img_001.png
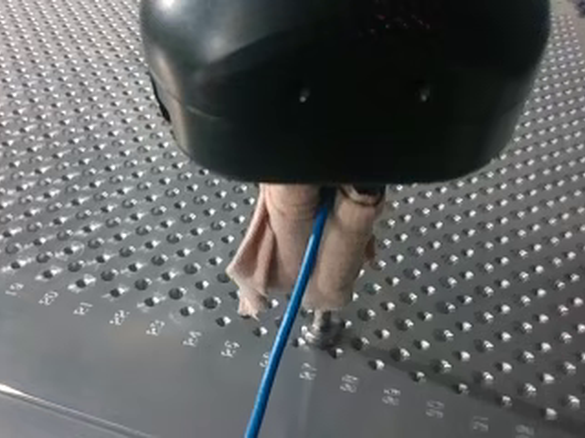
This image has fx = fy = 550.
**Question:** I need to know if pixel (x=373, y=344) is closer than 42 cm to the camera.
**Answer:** Yes.

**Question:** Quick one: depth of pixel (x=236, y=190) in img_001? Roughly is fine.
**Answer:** 37 cm.

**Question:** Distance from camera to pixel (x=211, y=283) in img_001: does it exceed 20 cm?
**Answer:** Yes.

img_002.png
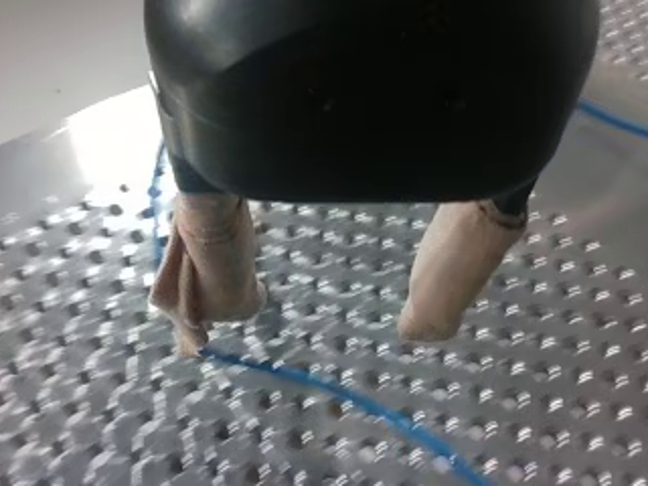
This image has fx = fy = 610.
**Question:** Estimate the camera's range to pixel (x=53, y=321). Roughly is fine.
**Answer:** 25 cm.

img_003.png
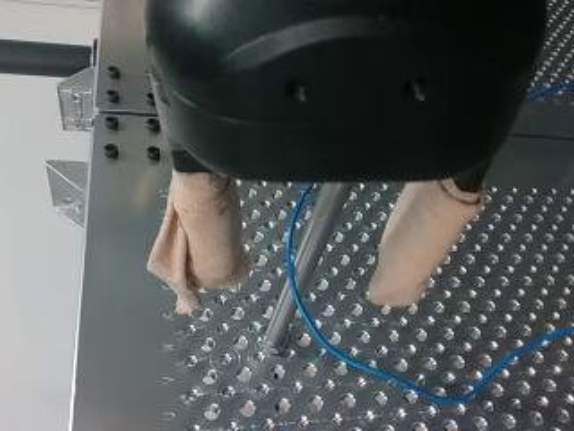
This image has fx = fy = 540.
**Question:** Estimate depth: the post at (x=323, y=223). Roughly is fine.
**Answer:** 24 cm.

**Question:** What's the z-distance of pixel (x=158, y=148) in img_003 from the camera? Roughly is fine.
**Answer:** 41 cm.

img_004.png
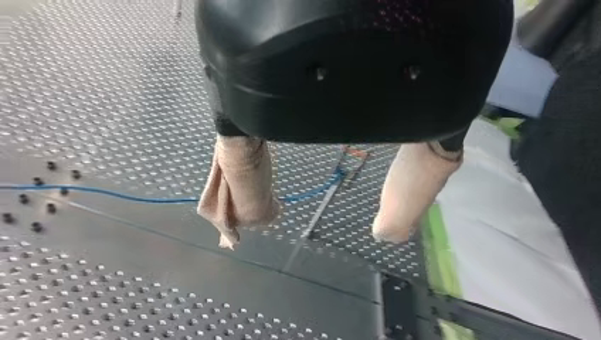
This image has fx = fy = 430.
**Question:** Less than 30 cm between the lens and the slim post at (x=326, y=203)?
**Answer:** No.

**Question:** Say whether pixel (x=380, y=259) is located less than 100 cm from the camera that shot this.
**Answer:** Yes.

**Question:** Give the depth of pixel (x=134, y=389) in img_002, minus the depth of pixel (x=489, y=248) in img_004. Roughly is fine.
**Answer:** -52 cm.

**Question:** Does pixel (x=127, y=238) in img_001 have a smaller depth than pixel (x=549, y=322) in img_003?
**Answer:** Yes.

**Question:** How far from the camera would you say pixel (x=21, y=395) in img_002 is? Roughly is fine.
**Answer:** 23 cm.

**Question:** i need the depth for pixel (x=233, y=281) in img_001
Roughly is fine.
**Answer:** 31 cm.

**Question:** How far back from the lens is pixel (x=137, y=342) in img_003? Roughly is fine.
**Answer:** 32 cm.

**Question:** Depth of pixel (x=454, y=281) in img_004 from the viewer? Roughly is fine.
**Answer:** 66 cm.

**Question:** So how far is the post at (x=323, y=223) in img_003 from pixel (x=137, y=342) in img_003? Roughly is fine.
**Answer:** 15 cm.

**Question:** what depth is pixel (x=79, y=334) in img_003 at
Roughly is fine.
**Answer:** 31 cm.

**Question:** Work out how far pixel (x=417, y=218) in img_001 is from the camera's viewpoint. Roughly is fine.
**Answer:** 36 cm.

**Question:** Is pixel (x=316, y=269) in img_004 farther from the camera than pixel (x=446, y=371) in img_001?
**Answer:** Yes.

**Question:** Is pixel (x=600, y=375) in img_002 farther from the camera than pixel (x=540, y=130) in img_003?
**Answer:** No.

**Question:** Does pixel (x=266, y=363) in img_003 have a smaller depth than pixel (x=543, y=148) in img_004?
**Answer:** Yes.

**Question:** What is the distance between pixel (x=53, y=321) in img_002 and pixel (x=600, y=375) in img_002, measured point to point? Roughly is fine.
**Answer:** 23 cm.

